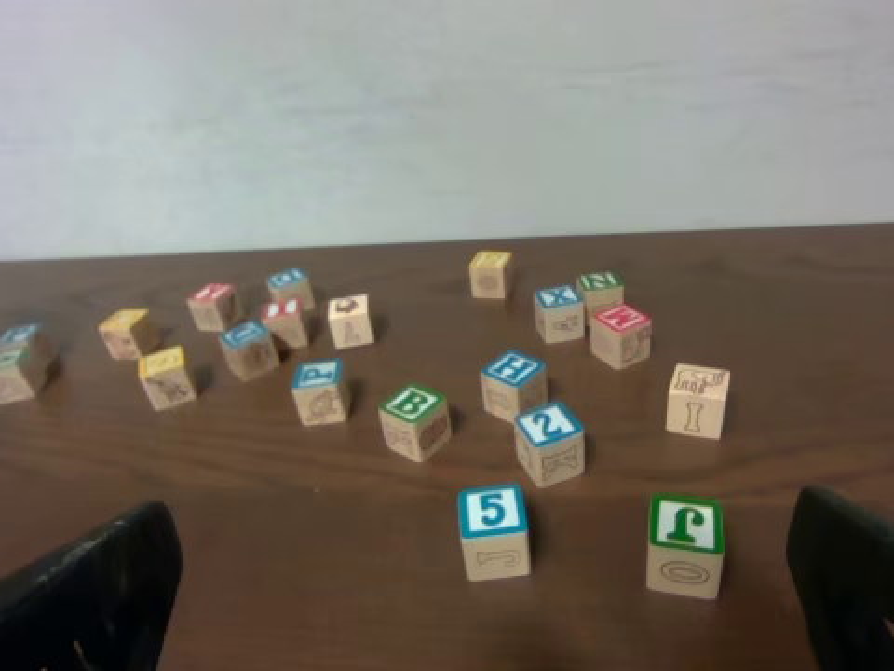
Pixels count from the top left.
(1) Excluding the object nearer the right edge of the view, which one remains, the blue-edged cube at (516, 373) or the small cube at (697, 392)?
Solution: the blue-edged cube
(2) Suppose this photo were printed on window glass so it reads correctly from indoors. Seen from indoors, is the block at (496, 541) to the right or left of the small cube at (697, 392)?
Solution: left
